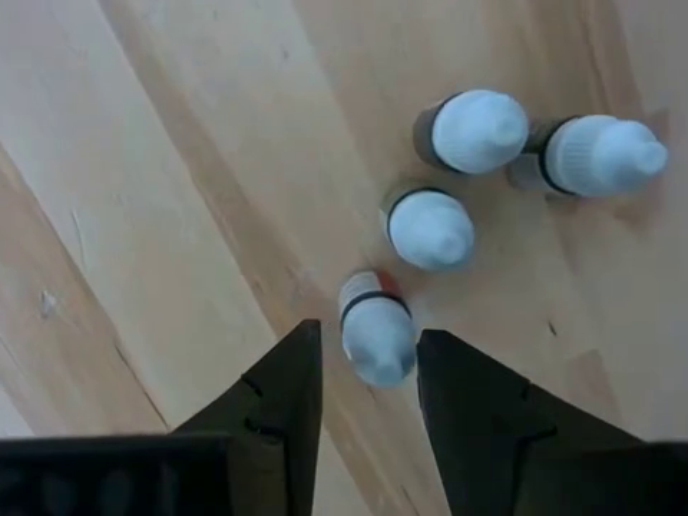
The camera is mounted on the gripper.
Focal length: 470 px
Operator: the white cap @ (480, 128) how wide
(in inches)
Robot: 0.6 in
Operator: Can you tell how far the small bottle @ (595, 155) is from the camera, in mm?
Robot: 93 mm
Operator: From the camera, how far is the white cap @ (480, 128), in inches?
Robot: 3.5 in
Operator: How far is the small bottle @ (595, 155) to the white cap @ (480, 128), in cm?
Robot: 2.5 cm
